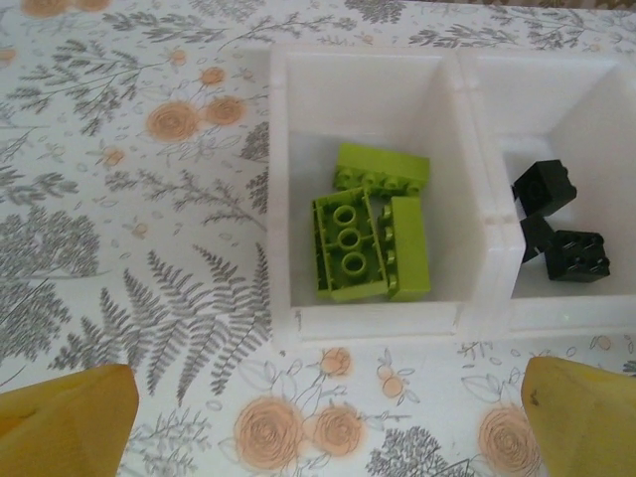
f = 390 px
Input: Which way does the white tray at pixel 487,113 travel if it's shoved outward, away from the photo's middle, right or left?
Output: right
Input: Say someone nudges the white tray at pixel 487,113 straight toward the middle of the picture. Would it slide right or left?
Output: left
